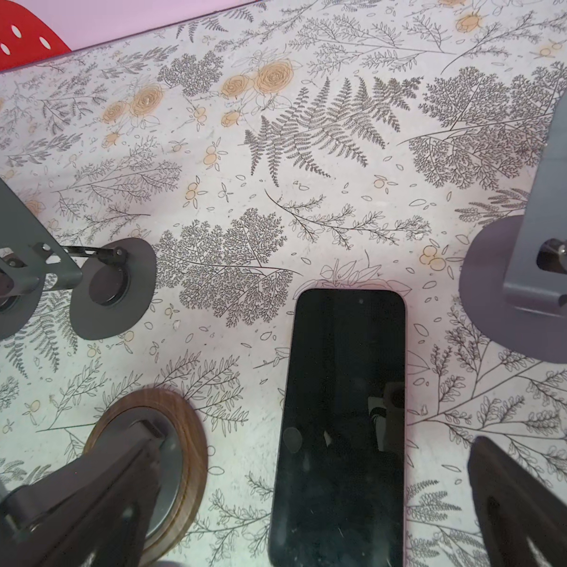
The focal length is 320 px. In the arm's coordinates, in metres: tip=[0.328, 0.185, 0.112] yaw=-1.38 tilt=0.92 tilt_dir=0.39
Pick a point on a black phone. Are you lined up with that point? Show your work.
Black phone: at (339, 477)
Where the gripper would land if it went straight down: (352, 444)
Error right in the picture ≈ -0.008 m
Error up in the picture ≈ -0.015 m
Picture right, in the arm's axes = (cos(yaw), sin(yaw)) = (cos(-1.38), sin(-1.38)) = (0.190, -0.982)
Picture up, in the arm's axes = (-sin(yaw), cos(yaw)) = (0.982, 0.190)
Move = error right × picture right + error up × picture up = -0.008 × (0.190, -0.982) + (-0.015) × (0.982, 0.190) = (-0.016, 0.005) m
Target = tip + move = (0.328, 0.185) + (-0.016, 0.005) = (0.312, 0.190) m
Distance to move = √((-0.016)² + 0.005²) = 0.017 m
Lined up (within 0.02 m)? 0.017 < 0.02, so yes
